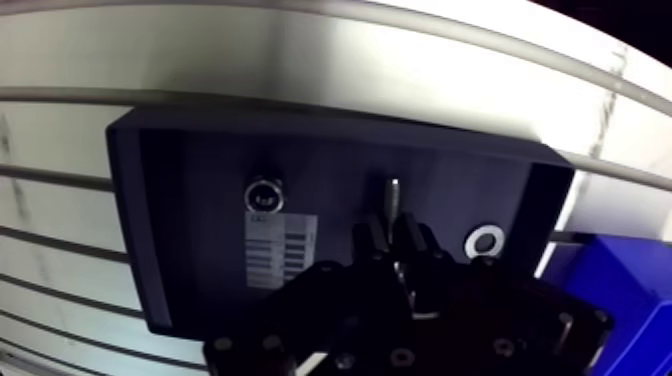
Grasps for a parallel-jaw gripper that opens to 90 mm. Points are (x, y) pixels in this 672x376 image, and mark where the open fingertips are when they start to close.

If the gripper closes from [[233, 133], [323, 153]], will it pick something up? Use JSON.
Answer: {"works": false, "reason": "misses"}

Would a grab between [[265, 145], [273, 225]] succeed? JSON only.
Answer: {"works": true}

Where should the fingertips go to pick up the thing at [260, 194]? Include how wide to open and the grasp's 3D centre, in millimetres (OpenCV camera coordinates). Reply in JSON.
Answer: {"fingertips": [[223, 175], [308, 199]], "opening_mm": 41, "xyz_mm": [-26, -2, 178]}

